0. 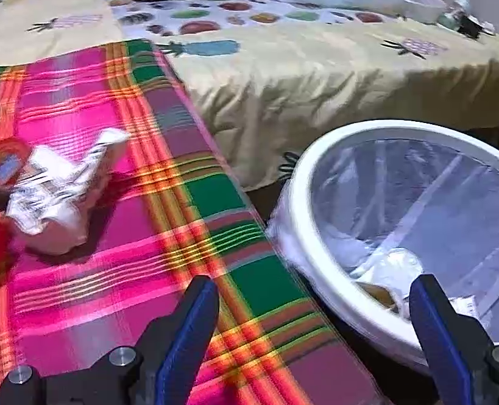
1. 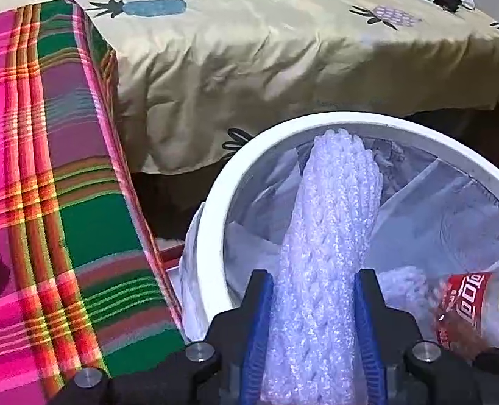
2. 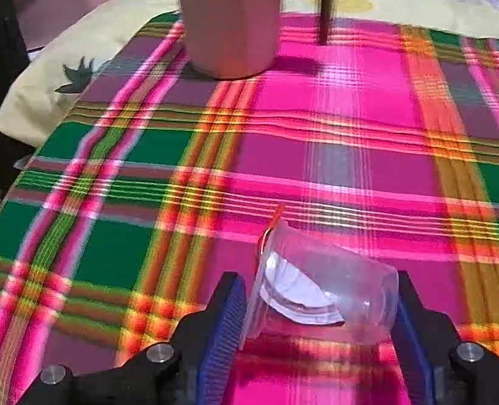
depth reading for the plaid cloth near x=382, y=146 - 20.9 centimetres
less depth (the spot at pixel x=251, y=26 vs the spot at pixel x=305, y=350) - the spot at pixel x=305, y=350
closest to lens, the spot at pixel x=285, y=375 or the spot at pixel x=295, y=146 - the spot at pixel x=285, y=375
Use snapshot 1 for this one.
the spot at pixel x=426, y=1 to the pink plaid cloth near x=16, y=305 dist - 111.1 centimetres
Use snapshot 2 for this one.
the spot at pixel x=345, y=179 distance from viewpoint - 19.4 centimetres
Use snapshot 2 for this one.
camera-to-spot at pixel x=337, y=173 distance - 19.7 centimetres
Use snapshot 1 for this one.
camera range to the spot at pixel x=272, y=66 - 52.8 centimetres
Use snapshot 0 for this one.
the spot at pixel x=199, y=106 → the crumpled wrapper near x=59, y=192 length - 37.7 centimetres
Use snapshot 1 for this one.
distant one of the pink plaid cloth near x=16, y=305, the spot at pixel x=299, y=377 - the pink plaid cloth near x=16, y=305
